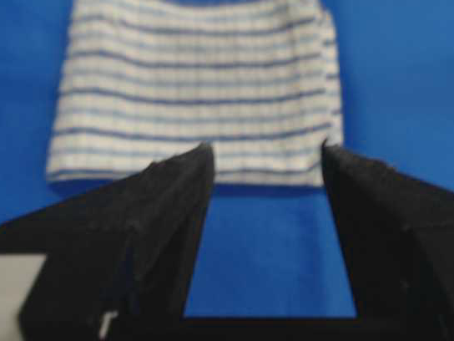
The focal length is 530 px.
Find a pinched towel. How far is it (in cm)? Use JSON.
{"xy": [165, 77], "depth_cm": 35.8}
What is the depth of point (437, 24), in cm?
39.0
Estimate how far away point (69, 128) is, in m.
0.331
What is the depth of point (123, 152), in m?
0.334
